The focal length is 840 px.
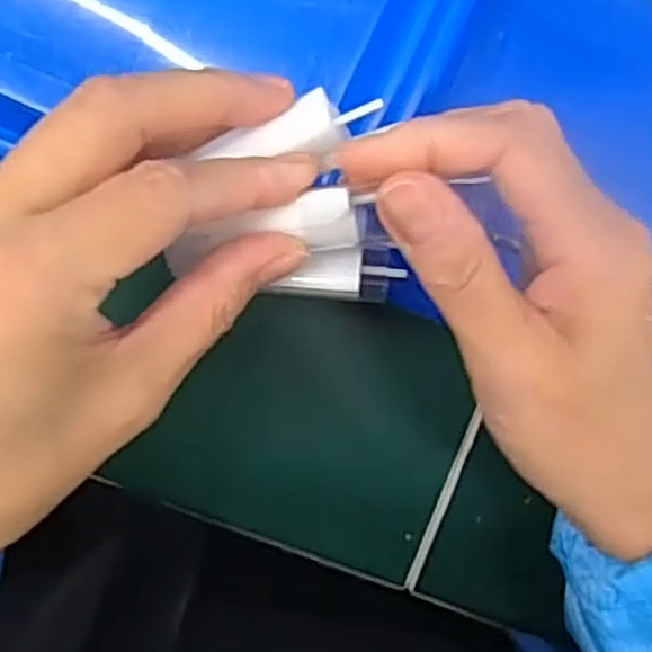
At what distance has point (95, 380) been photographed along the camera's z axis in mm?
204

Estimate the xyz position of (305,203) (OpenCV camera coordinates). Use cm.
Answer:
(-0.5, -3.4, 22.5)

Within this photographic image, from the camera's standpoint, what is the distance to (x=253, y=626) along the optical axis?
0.243 metres

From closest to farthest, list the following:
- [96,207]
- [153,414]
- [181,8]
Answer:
[96,207] < [153,414] < [181,8]

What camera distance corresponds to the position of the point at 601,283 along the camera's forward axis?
214 mm

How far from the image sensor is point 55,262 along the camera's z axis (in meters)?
0.182

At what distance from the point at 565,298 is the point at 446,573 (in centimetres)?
16.3

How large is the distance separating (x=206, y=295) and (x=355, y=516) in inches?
6.15

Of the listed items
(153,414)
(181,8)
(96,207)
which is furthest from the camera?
(181,8)

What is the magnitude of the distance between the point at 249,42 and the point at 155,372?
15.5 cm

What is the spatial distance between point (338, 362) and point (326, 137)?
124 mm

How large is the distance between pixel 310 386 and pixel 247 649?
0.118m

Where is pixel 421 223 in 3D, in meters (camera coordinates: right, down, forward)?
(0.025, -0.027, 0.218)

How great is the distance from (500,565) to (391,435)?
6.6cm

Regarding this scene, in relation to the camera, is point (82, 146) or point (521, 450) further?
point (521, 450)

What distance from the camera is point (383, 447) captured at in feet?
1.123

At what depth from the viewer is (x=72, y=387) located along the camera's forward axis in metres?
0.201

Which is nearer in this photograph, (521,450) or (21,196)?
(21,196)

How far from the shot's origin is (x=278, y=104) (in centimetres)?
22.6

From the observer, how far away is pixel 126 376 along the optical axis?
0.211 m

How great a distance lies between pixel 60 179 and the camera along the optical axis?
0.192m

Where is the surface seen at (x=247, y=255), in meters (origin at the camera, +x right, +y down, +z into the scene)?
(-0.020, -0.019, 0.221)

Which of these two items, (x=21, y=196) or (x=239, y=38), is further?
(x=239, y=38)
